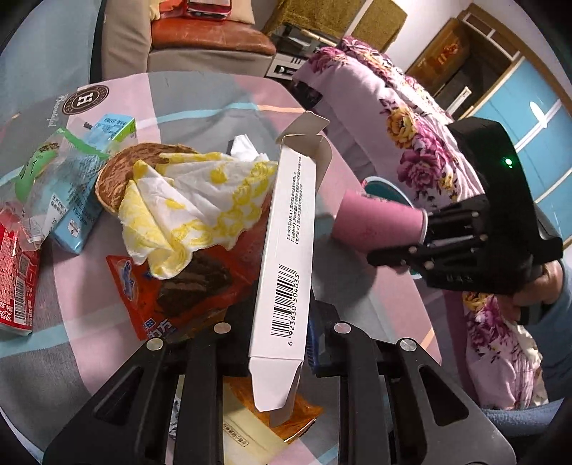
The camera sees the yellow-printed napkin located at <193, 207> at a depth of 0.125 m.
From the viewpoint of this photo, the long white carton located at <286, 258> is 0.084 m away.
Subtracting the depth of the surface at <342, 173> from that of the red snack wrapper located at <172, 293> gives -0.187 m.
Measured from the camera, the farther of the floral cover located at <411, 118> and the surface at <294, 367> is the floral cover located at <411, 118>.
